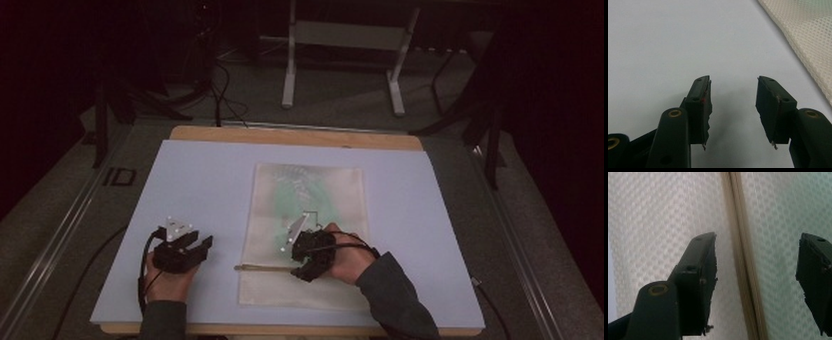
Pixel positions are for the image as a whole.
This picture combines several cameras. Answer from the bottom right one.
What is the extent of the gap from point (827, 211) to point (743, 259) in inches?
2.38

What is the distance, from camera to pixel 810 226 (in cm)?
14.0

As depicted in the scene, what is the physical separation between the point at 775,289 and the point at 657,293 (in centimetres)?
8.9

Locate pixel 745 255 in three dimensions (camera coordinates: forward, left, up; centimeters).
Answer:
(14.3, -1.6, 0.1)

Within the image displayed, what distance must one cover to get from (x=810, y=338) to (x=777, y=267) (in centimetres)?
4.8

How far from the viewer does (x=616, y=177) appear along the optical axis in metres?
0.148

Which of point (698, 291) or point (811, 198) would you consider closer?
point (698, 291)

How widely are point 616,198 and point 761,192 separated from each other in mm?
92

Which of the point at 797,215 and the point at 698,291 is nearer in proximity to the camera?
the point at 698,291

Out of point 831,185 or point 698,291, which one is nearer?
point 698,291

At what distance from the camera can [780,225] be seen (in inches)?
5.53

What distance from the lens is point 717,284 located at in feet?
0.481

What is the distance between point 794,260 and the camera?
14.0 cm

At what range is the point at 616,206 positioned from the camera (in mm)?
148

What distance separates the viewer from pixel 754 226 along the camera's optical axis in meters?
0.142

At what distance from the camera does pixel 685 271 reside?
7.6cm

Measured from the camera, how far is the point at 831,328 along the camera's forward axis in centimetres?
7.7

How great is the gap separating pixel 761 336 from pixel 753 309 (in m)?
0.017

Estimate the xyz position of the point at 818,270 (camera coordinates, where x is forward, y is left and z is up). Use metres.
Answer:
(0.082, -0.036, -0.005)

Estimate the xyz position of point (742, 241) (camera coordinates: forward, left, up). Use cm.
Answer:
(14.4, -1.5, 0.9)

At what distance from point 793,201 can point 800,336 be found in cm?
8.4
